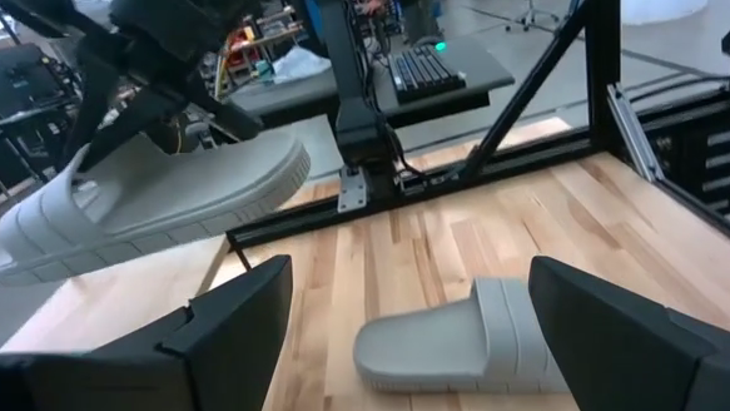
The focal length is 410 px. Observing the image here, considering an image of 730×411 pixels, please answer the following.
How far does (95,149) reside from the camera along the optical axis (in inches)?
11.02

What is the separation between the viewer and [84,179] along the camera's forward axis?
290 mm

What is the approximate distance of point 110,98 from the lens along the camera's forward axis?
27.7 cm

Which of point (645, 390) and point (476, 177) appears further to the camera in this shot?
point (476, 177)

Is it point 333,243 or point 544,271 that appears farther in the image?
point 333,243

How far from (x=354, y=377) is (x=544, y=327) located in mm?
356

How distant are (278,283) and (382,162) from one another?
57.1cm

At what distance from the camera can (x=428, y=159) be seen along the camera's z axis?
775mm

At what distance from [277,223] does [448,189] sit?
0.31 m

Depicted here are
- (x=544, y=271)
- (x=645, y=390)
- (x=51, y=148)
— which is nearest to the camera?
(x=645, y=390)

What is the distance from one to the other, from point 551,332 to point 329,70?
1068 mm

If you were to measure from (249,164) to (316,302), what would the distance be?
11.76 inches

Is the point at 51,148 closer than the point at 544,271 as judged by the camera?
No

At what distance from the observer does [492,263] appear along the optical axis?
49.8 centimetres

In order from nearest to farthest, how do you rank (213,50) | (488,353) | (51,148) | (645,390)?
(645,390) < (213,50) < (488,353) < (51,148)

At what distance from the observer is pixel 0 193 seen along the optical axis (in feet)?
12.85

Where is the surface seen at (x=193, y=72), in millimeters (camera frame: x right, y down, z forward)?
(-124, -97, 295)

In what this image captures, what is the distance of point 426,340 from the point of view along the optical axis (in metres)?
0.40

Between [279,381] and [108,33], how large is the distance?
1.185ft

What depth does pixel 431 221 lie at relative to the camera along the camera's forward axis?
2.008 ft

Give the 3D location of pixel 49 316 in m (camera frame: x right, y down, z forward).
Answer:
(-0.318, 0.112, 0.414)

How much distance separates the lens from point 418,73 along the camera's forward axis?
1.01 m

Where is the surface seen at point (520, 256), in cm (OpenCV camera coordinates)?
(19.2, 6.2, 49.4)
